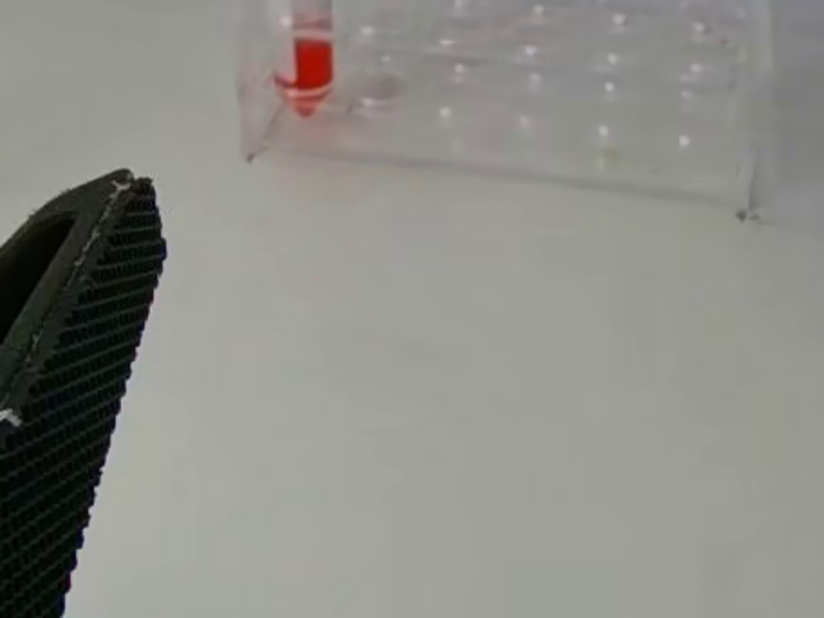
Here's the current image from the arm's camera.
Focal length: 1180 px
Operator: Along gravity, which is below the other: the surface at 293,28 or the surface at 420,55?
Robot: The surface at 420,55
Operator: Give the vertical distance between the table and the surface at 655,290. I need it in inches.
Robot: 0.0 inches
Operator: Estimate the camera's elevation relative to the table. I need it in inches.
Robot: 12.9 inches
